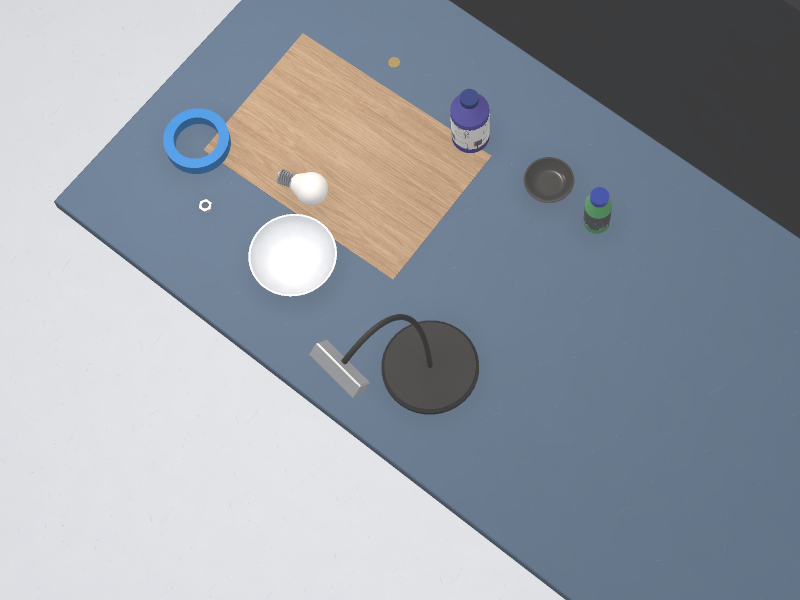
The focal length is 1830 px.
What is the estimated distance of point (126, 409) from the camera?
12.069ft

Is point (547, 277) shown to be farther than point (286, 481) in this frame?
No

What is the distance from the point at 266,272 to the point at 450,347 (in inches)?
12.87

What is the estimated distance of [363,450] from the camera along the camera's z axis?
362.3cm

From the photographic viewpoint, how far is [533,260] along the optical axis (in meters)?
2.959

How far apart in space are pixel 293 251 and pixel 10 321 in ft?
3.301

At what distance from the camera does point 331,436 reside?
3.637 meters

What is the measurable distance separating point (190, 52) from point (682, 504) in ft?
5.533

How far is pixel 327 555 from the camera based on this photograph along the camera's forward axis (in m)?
3.552

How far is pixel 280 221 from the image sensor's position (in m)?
2.975

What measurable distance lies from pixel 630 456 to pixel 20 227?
1575 millimetres

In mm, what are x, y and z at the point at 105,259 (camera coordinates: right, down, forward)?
(-611, -84, 3797)

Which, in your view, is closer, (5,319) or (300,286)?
(300,286)

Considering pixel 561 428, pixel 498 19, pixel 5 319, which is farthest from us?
pixel 5 319

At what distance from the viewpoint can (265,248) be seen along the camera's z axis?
117.19 inches

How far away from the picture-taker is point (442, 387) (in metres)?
2.872

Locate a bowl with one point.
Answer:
[292,255]

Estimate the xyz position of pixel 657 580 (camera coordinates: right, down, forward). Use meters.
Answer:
(0.389, 0.424, 2.765)
